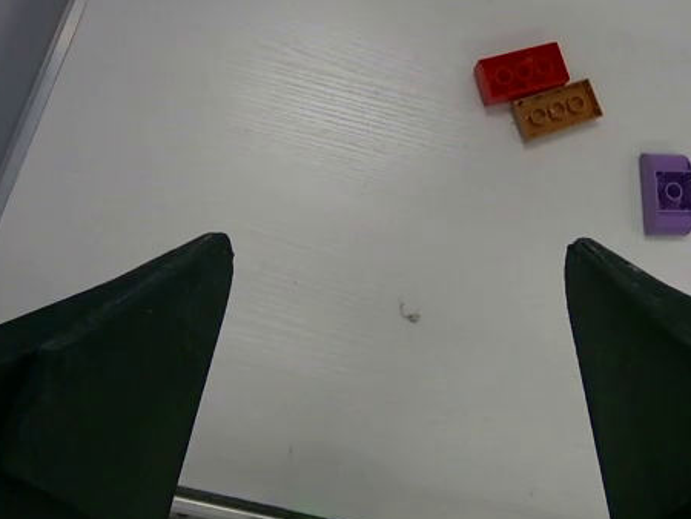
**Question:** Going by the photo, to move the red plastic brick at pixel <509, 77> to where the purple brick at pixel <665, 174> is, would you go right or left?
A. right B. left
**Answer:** A

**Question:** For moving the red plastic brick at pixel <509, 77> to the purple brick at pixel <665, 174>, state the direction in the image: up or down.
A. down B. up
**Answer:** A

